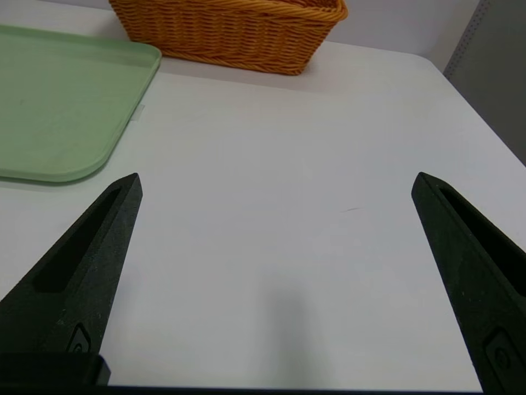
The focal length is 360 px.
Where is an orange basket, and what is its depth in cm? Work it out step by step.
Pixel: (231, 27)
Edge pixels: (129, 37), (325, 37)
Size in the image = 325 - 129 = 196 px
Actual size ≈ 24.3 cm
Depth = focal length × actual size / size in the image = 360 × 24.3 / 196 = 44.6 cm
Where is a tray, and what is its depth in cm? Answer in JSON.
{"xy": [0, 99], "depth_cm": 33.3}
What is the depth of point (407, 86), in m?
0.483
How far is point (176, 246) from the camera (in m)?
0.233
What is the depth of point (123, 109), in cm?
34.5
